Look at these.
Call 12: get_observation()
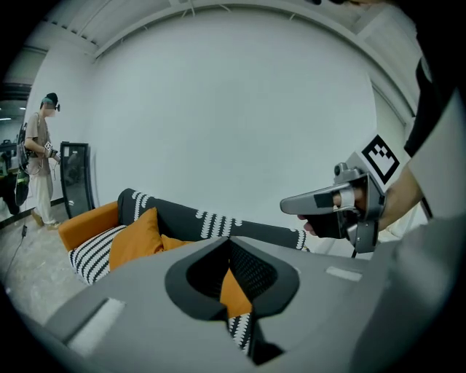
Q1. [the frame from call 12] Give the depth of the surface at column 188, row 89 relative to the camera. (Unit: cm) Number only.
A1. 62.3

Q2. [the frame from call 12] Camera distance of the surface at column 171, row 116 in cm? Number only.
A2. 67.3

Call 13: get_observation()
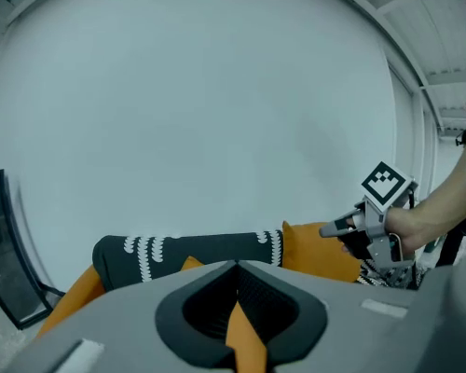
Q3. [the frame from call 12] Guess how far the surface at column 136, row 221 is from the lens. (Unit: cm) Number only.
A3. 55.3

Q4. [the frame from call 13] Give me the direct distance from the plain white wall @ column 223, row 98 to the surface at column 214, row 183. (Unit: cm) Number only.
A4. 38.1

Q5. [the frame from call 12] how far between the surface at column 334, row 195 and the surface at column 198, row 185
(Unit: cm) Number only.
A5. 72.2

